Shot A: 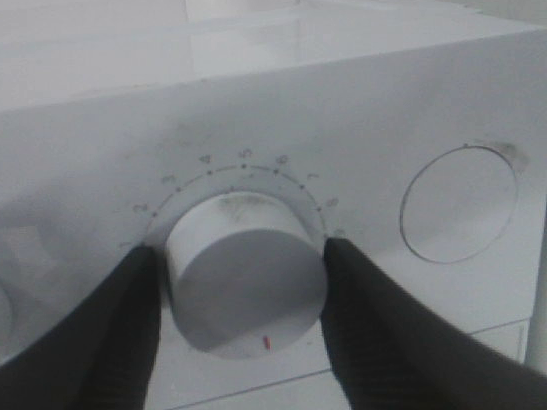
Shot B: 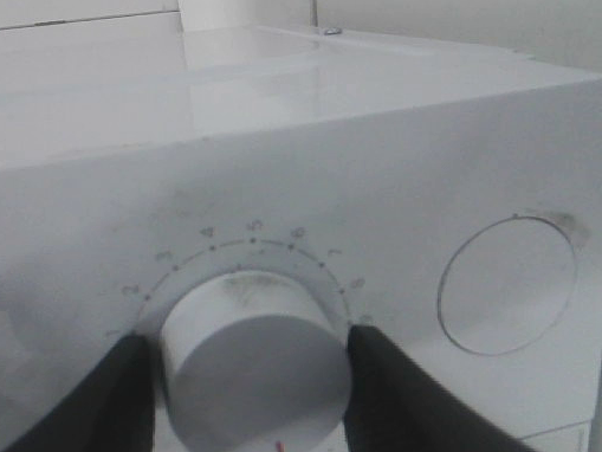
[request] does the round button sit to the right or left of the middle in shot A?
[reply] right
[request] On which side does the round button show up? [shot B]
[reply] right
